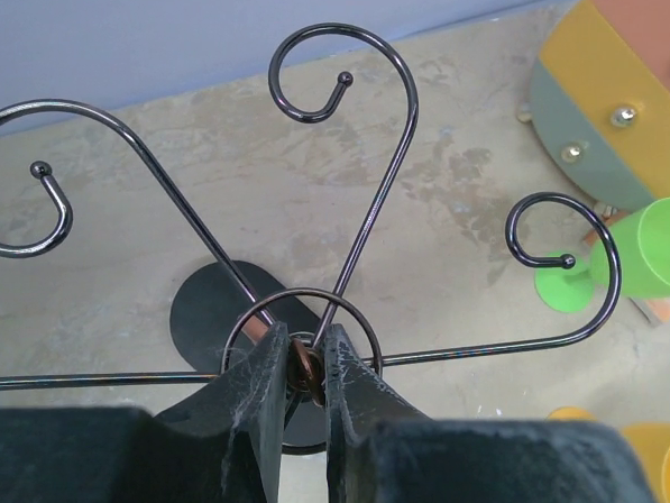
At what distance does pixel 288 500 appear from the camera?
42.8 centimetres

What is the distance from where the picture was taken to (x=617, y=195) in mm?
488

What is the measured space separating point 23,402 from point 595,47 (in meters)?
0.657

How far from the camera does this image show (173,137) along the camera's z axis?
509 mm

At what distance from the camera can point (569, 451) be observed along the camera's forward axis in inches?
1.24

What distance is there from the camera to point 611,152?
464 millimetres

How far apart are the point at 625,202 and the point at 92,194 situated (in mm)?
594

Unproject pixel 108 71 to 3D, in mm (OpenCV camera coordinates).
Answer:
(-241, -191, 462)

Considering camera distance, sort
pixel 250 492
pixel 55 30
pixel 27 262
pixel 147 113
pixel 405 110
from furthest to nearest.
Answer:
pixel 405 110, pixel 147 113, pixel 27 262, pixel 55 30, pixel 250 492

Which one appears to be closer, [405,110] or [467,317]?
[467,317]

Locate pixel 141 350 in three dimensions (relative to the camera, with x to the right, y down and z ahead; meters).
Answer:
(-0.200, 0.103, 0.447)

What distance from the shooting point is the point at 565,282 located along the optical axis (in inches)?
20.16

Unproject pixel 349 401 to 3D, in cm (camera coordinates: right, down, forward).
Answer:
(0.3, 2.8, 8.2)

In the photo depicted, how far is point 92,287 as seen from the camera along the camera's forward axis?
1.499ft

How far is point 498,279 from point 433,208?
0.113m

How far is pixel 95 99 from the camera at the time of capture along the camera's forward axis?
491mm

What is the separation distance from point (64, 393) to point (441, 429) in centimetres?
50.1

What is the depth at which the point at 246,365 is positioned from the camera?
103 mm

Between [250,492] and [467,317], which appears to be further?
[467,317]

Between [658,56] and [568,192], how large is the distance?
0.196 m

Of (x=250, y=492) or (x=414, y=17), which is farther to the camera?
(x=414, y=17)

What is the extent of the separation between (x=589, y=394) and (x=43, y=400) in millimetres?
583

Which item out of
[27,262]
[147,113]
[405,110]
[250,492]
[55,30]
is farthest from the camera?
[405,110]
